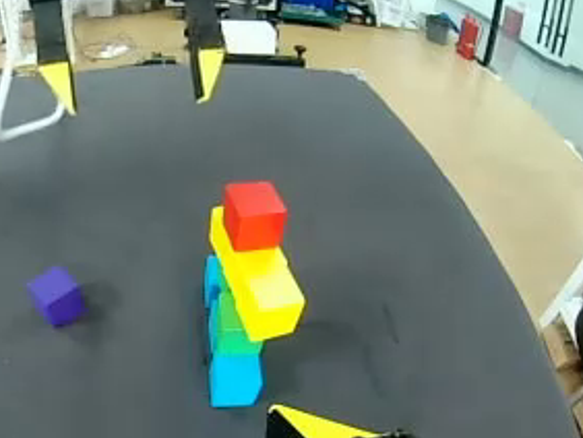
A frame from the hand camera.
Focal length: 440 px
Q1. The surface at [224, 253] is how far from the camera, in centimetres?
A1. 28.2 cm

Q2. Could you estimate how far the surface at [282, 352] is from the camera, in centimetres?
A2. 32.4 cm

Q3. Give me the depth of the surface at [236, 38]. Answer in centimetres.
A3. 244.5 cm

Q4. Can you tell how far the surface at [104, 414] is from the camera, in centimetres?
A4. 25.2 cm

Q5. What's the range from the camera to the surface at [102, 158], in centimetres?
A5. 46.8 cm

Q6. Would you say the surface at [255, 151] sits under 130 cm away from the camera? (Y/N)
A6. Y

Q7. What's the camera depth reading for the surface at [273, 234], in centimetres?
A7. 26.8 cm

